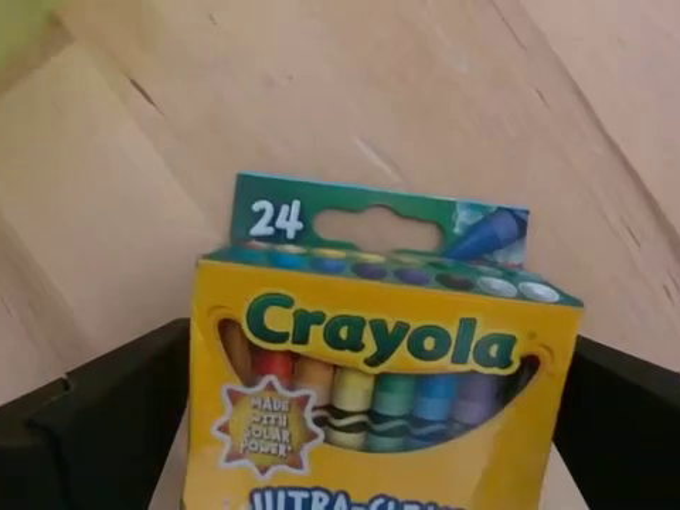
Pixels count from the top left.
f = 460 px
How much further away from here is the spot at 91,275 than the spot at 293,346?
approximately 3.2 cm
How far are the spot at 672,275 and the spot at 629,218 from each other?
approximately 1.9 cm
How far would I have to move to get from the spot at 91,275 to the spot at 293,346 in a straight line?
approximately 6.6 cm
need distance the spot at 4,70 to the spot at 50,342
approximately 6.9 cm
From this vantage point, how far off is the spot at 629,218?
approximately 12.6 cm
So how far away from us is the spot at 50,342 in this picture?
approximately 11.7 cm
